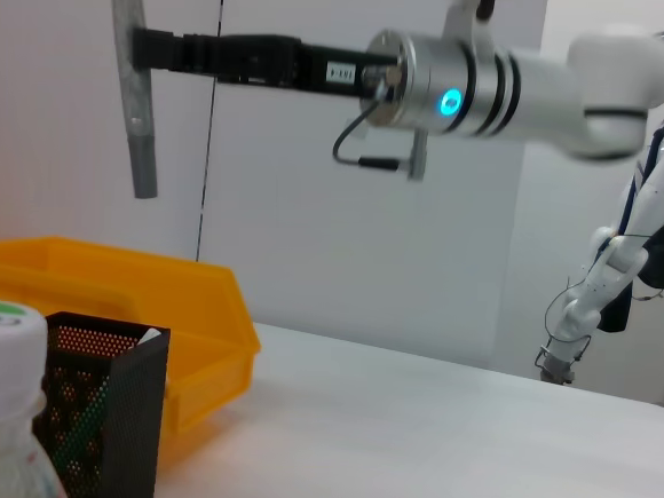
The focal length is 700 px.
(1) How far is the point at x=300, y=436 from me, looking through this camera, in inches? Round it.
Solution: about 22 inches
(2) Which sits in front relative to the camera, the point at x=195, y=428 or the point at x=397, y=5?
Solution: the point at x=195, y=428
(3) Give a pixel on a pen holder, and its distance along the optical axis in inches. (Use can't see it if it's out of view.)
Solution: x=102, y=424, 14 inches
